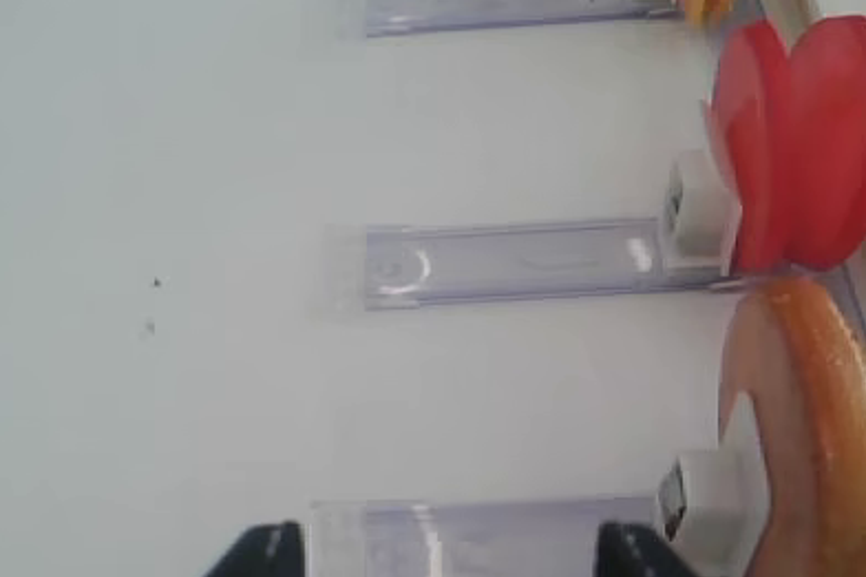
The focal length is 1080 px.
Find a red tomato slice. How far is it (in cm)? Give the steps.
Location: (754, 76)
Edges: (751, 25), (751, 270)
Span in the image = 270 - 25 = 245 px
Actual span ≈ 7.8 cm
Distance = focal length · actual span / span in the image = 1080 · 7.8 / 245 = 34.4 cm
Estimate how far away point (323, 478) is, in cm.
35.2
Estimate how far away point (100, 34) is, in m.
0.48
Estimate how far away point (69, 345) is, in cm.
38.7
